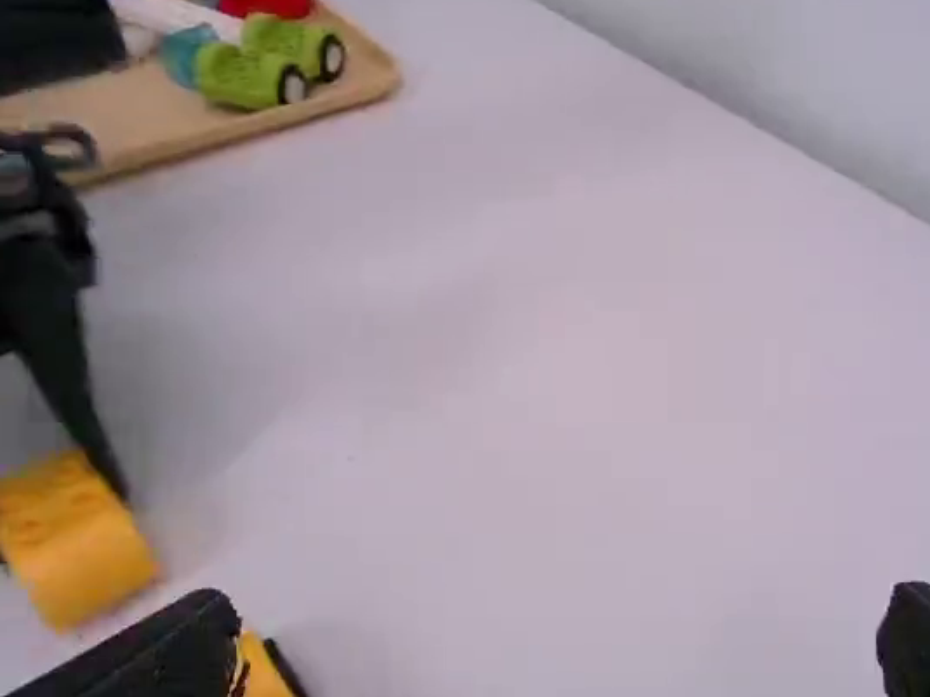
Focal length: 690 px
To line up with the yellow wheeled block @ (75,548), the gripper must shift left.
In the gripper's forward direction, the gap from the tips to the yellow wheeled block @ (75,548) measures 9.4 centimetres.
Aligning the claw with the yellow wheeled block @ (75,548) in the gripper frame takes 15.1 centimetres to the left and 6.7 centimetres down.
